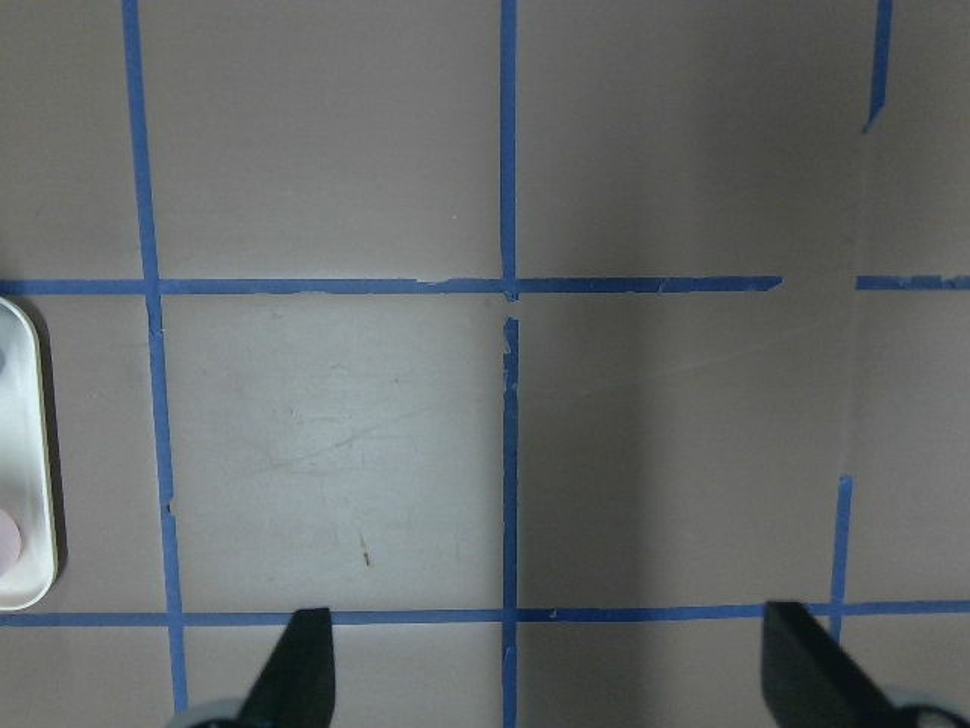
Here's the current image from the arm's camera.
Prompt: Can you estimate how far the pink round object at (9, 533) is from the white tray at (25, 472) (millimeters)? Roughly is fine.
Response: 41

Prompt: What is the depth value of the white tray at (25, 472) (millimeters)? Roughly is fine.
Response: 481

